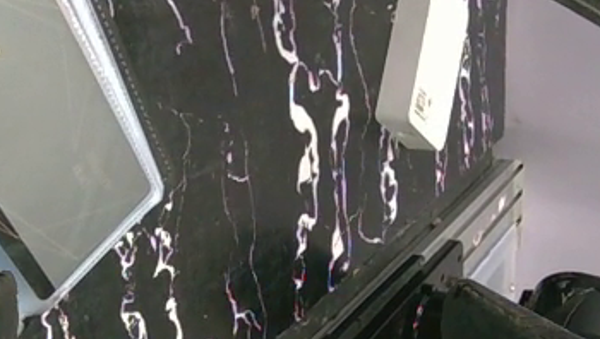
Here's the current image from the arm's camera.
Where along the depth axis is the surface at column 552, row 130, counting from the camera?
The depth is 73.8 centimetres.
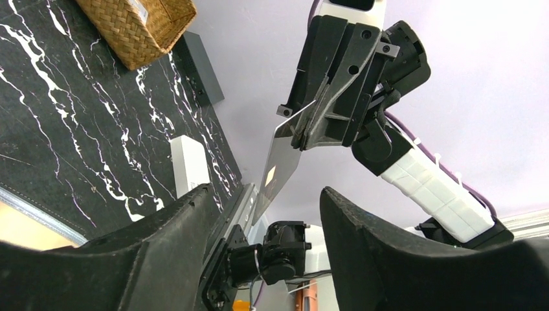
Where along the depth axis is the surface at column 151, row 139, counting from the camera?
The depth is 40.2 centimetres.
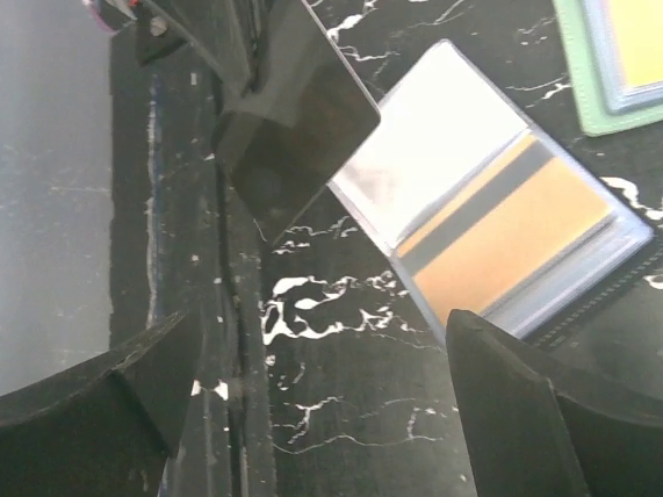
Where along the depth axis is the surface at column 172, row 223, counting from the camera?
The depth is 38.6 centimetres.
